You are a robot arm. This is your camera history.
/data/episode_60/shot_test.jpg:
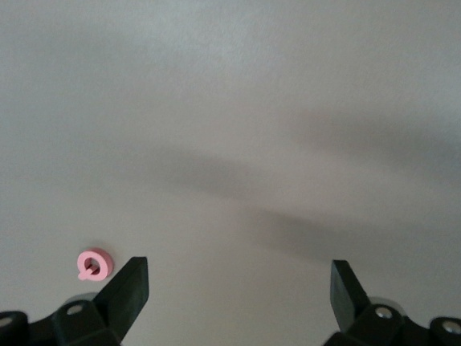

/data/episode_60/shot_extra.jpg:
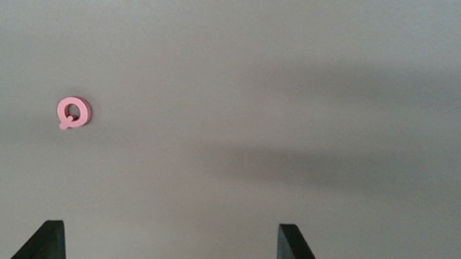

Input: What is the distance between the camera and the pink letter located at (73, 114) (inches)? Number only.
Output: 15
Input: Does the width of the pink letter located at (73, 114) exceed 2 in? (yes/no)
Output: no
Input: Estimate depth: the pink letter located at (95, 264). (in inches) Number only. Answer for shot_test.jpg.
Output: 12
